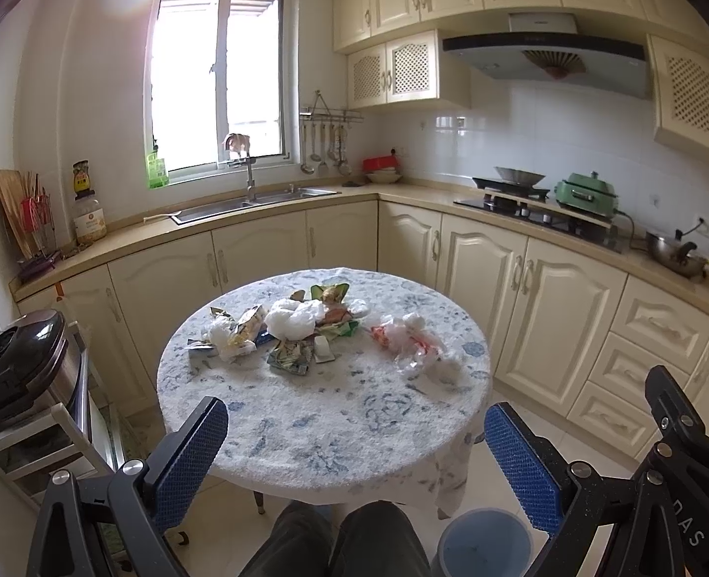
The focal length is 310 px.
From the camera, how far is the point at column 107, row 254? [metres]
roughly 0.813m
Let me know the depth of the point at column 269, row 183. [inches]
roughly 67.7in
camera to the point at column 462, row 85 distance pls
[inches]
roughly 55.4in
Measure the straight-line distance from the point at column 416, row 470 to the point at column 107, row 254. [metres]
roughly 1.120m
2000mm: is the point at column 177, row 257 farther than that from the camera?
no
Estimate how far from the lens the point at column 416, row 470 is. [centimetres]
roughly 28.9cm
